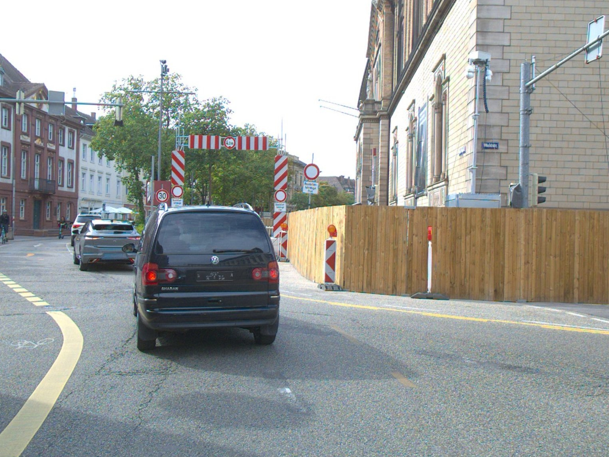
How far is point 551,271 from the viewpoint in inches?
579

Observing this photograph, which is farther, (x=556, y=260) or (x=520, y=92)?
(x=520, y=92)

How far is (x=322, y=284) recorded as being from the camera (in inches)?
635

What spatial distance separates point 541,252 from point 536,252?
11 centimetres

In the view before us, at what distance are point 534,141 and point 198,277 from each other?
15559 mm

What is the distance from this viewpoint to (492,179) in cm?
1986

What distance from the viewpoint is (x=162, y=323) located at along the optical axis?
7.06 m

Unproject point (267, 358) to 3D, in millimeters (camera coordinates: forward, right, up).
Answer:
(7629, -434, -1458)

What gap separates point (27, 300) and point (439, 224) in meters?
9.03

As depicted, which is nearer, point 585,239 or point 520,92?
point 585,239

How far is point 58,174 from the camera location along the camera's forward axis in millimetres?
62797

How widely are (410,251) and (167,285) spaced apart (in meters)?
8.89

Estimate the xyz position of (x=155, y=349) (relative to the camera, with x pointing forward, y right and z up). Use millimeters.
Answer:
(7615, -1763, -1359)

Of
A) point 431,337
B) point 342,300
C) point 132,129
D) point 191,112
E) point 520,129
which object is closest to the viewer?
point 431,337

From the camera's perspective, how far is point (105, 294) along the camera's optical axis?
539 inches

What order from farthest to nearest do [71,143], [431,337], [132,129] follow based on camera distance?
[71,143] → [132,129] → [431,337]

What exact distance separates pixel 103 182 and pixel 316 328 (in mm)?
70865

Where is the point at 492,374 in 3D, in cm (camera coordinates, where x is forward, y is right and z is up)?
(703, 202, -149)

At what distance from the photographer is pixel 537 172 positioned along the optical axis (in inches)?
709

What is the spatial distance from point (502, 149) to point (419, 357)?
44.3ft

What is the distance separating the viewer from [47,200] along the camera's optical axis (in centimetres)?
5963

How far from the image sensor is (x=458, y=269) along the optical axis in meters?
14.8

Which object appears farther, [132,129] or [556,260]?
[132,129]
